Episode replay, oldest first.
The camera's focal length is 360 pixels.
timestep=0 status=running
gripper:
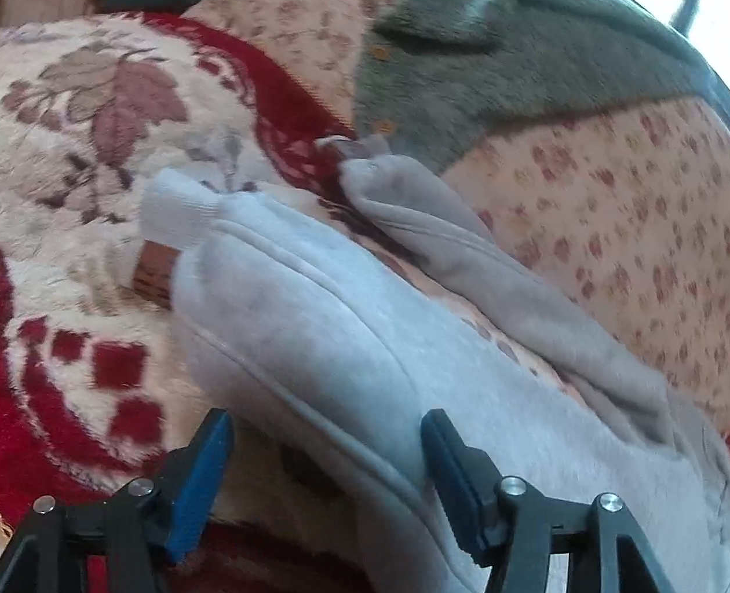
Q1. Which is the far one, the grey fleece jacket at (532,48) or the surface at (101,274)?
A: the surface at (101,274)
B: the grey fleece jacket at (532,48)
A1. B: the grey fleece jacket at (532,48)

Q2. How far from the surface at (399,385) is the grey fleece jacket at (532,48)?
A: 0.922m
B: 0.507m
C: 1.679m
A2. B: 0.507m

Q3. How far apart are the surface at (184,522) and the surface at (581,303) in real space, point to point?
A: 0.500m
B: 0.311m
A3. A: 0.500m

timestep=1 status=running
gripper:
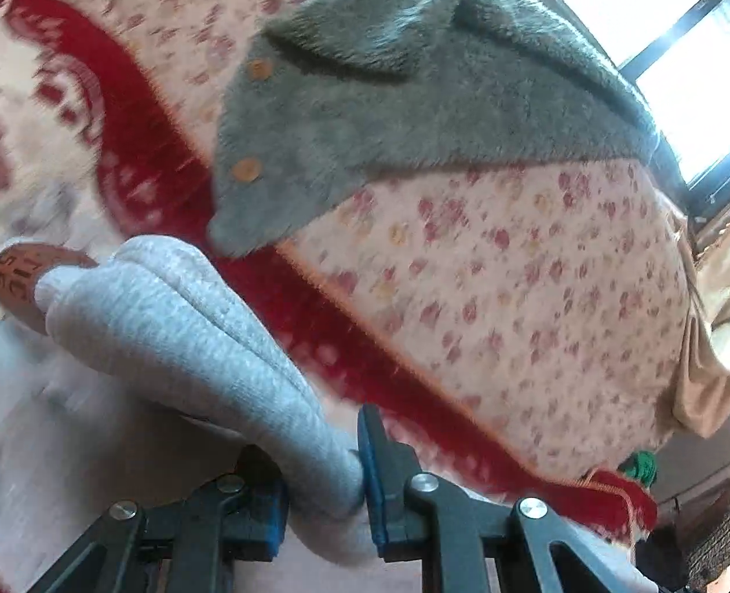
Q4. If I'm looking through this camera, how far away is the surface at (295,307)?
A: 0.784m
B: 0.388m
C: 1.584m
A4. B: 0.388m

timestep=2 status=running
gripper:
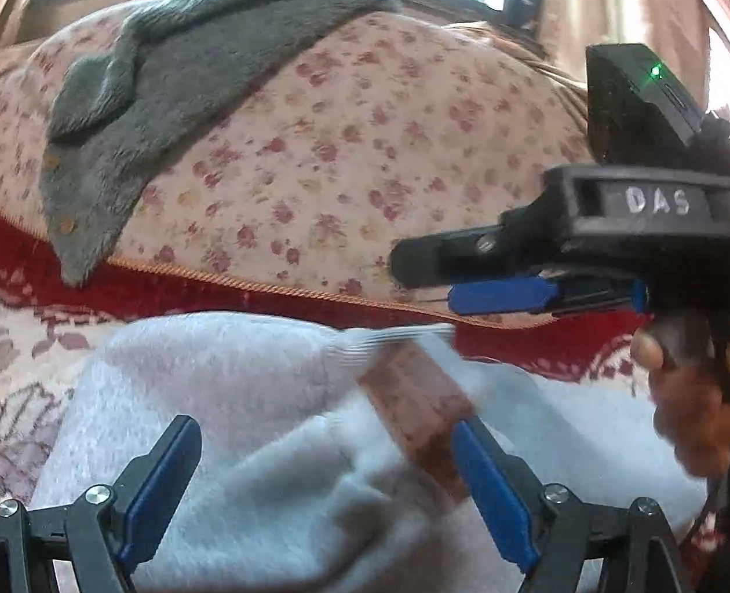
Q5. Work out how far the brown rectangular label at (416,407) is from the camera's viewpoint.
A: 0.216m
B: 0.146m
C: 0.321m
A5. B: 0.146m

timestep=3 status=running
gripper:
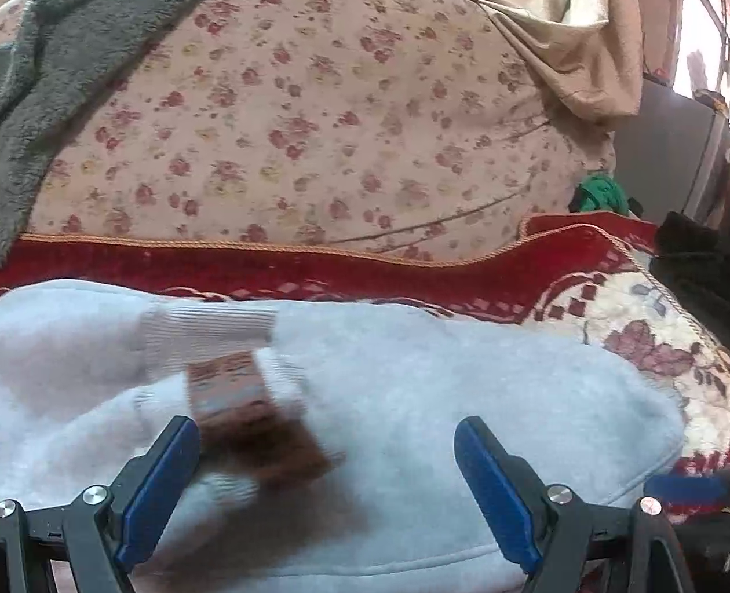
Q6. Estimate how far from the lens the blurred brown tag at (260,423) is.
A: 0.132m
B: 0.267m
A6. A: 0.132m

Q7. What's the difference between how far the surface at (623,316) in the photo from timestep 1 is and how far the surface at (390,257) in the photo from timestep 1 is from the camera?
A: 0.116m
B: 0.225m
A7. A: 0.116m

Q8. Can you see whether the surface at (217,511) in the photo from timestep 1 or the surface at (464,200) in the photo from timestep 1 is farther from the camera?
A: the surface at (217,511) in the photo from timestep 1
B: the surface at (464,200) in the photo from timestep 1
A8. B: the surface at (464,200) in the photo from timestep 1

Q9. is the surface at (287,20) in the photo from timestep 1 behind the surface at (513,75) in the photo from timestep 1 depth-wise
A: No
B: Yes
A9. A: No

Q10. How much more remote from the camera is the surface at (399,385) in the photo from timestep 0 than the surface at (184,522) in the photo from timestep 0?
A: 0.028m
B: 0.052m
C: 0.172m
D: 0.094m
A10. B: 0.052m

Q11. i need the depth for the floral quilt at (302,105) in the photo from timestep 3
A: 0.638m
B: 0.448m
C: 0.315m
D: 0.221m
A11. B: 0.448m

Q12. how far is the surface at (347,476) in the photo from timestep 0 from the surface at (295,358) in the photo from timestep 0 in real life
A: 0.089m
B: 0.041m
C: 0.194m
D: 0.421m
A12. B: 0.041m

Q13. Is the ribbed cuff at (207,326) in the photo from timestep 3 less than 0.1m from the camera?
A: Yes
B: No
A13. B: No

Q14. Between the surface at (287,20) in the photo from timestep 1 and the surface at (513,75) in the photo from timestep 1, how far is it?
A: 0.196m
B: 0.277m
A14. B: 0.277m

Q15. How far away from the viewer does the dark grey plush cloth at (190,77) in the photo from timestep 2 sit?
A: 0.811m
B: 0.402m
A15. B: 0.402m

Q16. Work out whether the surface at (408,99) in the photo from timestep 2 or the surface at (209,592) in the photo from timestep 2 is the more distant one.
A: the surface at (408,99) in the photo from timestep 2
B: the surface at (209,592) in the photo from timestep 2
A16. A: the surface at (408,99) in the photo from timestep 2

